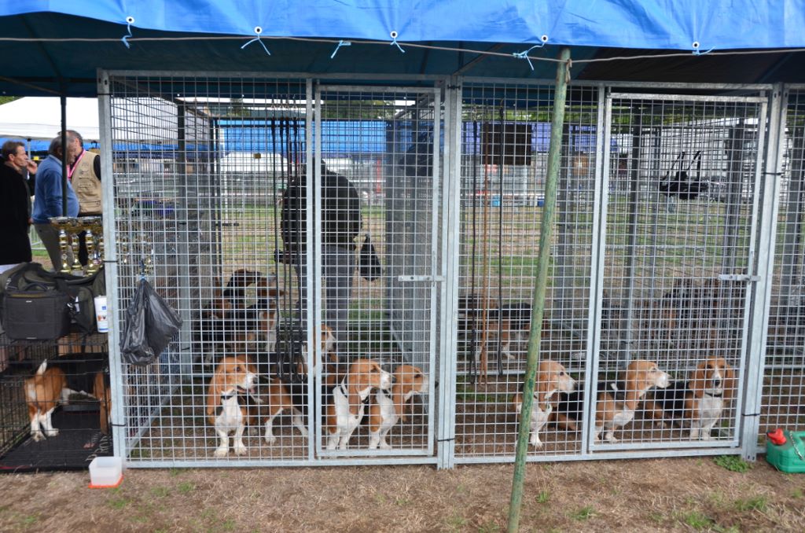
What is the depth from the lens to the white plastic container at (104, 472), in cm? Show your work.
Opposite edges: (88, 472), (123, 472)
Real span across the line of sight ~ 23.1 cm
Span in pixels = 123 - 88 = 35 px
Focal length ~ 600 px
Depth = focal length * real span / span in pixels = 600 * 23.1 / 35 = 396.0 cm
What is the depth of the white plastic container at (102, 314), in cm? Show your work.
Opposite edges: (99, 295), (103, 333)
Real span across the line of sight ~ 26.2 cm
Span in pixels = sqrt((103 - 99)**2 + (333 - 295)**2) = 38 px
Depth = focal length * real span / span in pixels = 600 * 26.2 / 38 = 413.7 cm
